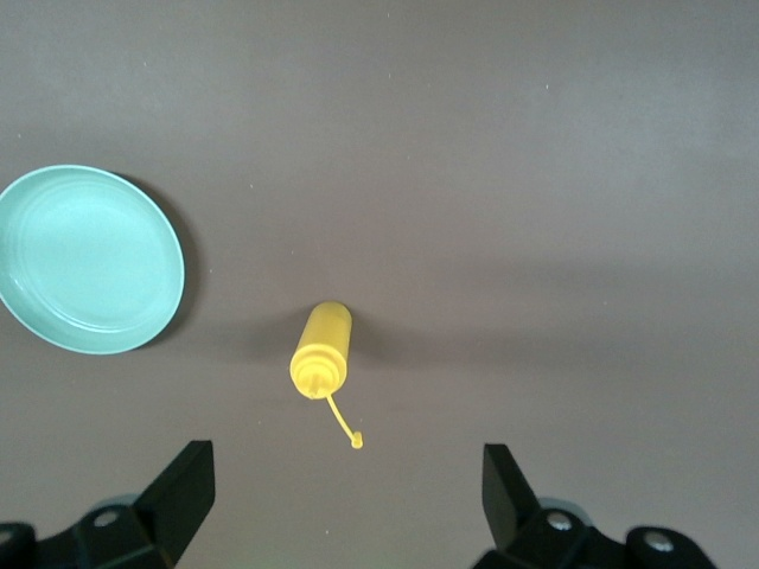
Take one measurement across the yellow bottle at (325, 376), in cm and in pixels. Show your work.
Actual size ≈ 4.3 cm
Edges: (293, 379), (345, 375)
Apparent size = √((345 − 293)² + (379 − 375)²) = 52 px
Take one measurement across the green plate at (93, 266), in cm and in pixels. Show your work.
Actual size ≈ 19.6 cm
Edges: (91, 168), (91, 352)
Apparent size = 352 − 168 = 184 px
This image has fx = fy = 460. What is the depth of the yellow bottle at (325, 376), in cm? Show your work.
Distance = focal length × actual size ÷ apparent size = 460 × 4.3 ÷ 52 = 38.0 cm
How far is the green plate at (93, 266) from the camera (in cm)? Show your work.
Distance = focal length × actual size ÷ apparent size = 460 × 19.6 ÷ 184 = 49.0 cm
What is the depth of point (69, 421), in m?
0.541
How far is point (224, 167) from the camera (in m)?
0.470
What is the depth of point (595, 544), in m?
0.101
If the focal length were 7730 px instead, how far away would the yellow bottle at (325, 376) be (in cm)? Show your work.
Distance = focal length × actual size ÷ apparent size = 7730 × 4.3 ÷ 52 = 639.2 cm
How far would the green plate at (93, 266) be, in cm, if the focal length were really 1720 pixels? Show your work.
Distance = focal length × actual size ÷ apparent size = 1720 × 19.6 ÷ 184 = 183.2 cm
